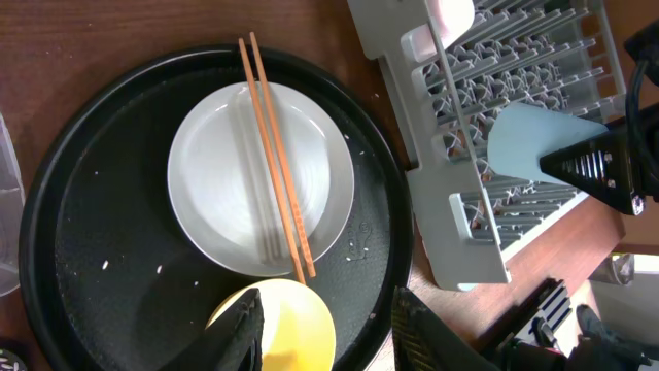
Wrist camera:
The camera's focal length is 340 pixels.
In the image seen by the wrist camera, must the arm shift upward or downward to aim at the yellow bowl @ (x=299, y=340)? For pointing at the yellow bowl @ (x=299, y=340), the required shift in the wrist image is down.
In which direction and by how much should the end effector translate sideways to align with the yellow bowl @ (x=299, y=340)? Compared with the fingertips, the yellow bowl @ (x=299, y=340) sits off to the side by 3.0 cm to the left.
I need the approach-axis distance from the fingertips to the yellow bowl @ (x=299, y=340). Measured along the approach axis, the fingertips are short of the yellow bowl @ (x=299, y=340) by 15.8 cm.
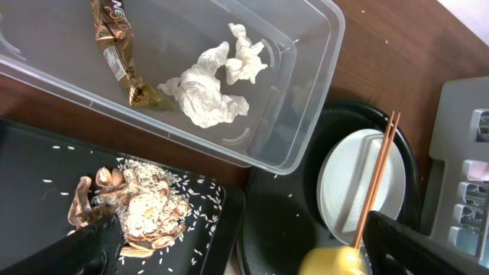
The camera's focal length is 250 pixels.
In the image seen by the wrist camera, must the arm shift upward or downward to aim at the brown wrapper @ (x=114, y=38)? For pointing at the brown wrapper @ (x=114, y=38), the required shift in the wrist image is up.
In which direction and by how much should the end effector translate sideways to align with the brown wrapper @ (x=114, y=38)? Compared with the fingertips, the brown wrapper @ (x=114, y=38) sits off to the side by 12.4 cm to the left.
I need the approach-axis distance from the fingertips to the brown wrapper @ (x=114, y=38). Measured along the approach axis, the fingertips are short of the brown wrapper @ (x=114, y=38) by 18.2 cm.
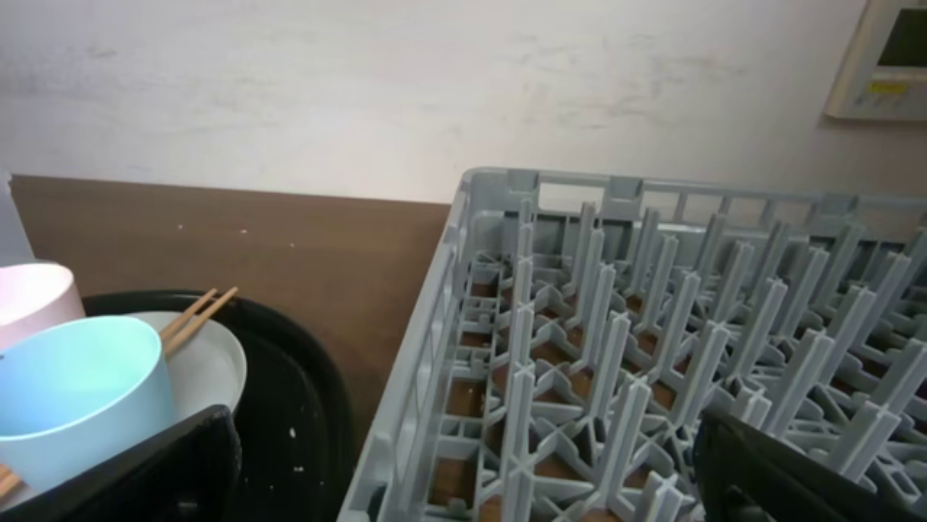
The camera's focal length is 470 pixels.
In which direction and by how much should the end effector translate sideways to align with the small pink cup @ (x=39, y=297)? Compared with the fingertips, the small pink cup @ (x=39, y=297) sits off to the side by 25.5 cm to the left.
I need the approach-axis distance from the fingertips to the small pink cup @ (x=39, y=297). Measured along the approach axis, the fingertips are short of the small pink cup @ (x=39, y=297) by 17.3 cm.
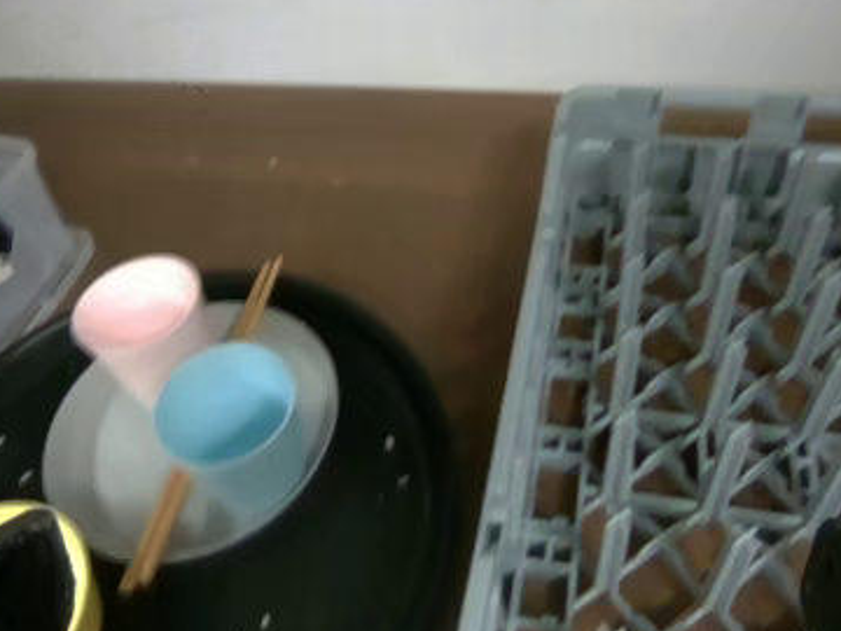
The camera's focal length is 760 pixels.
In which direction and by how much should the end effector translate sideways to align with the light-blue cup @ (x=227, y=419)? Compared with the fingertips, the light-blue cup @ (x=227, y=419) sits off to the side by 11.7 cm to the left.
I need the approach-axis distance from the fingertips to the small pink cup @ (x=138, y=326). Measured along the approach axis, the fingertips are short of the small pink cup @ (x=138, y=326) by 32.5 cm.
